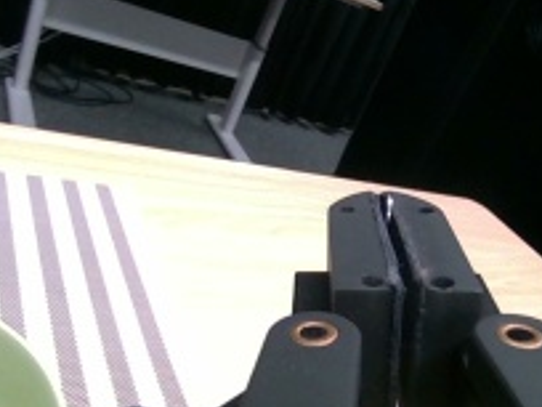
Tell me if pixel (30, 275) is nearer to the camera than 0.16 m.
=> no
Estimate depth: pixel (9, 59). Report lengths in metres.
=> 2.10
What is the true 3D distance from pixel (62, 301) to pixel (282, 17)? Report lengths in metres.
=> 2.31
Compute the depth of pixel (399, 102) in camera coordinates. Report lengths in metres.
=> 1.71
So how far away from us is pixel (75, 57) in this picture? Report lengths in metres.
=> 2.32
